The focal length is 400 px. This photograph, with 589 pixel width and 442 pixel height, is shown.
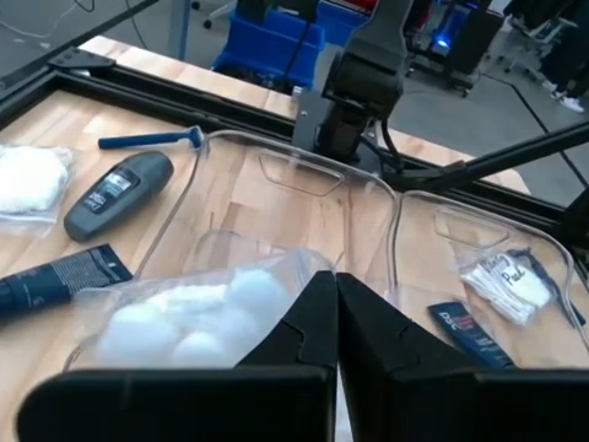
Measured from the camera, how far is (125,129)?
0.48m

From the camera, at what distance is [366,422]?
73mm

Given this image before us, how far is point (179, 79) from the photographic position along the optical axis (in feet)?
1.98

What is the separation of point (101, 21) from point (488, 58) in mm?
4047

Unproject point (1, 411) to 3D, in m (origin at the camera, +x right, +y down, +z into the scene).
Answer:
(-0.178, 0.116, 0.239)

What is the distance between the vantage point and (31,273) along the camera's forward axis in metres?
0.28

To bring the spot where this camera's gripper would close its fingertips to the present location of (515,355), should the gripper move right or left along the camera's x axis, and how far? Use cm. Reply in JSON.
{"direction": "right", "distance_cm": 21.1}

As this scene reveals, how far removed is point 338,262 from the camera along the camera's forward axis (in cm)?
41.6

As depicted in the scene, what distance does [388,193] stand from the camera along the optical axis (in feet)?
1.76

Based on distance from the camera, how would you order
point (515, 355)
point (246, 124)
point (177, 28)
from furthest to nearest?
point (177, 28)
point (246, 124)
point (515, 355)

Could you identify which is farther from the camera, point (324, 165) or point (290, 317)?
point (324, 165)

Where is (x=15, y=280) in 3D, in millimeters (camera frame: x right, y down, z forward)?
(-194, 41, 275)

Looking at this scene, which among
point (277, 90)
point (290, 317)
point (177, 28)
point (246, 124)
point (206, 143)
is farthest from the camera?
point (277, 90)

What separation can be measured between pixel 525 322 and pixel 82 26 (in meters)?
2.90

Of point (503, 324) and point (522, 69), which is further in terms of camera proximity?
point (522, 69)

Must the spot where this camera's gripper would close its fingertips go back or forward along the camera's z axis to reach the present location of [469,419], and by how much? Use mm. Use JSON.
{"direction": "back", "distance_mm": 72}

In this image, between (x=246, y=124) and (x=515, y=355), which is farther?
(x=246, y=124)

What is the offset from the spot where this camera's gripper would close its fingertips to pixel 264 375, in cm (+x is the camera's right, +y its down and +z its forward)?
(-1.4, -0.6, -7.3)

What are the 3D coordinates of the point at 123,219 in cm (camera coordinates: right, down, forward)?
(-15.6, -0.2, 36.3)

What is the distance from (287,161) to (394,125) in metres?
2.38

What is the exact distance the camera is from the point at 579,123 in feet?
1.57

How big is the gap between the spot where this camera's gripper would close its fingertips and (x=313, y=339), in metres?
0.04

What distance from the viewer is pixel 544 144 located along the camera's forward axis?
0.48 meters

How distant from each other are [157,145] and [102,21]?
2.66 metres

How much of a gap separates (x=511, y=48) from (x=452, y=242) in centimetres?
507.5

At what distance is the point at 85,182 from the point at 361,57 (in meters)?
0.32

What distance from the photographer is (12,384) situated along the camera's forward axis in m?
0.25
